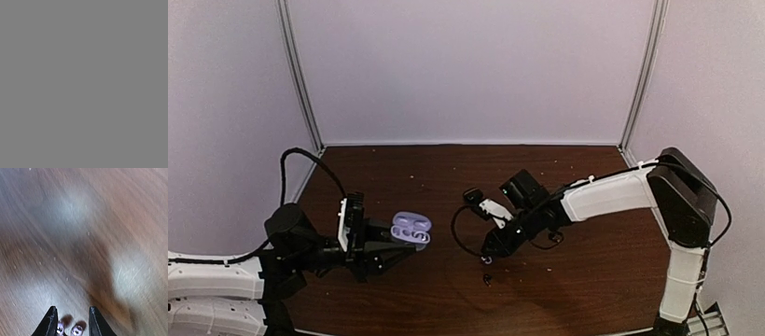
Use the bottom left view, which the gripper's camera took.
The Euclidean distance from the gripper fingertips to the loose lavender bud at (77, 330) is 5 cm.
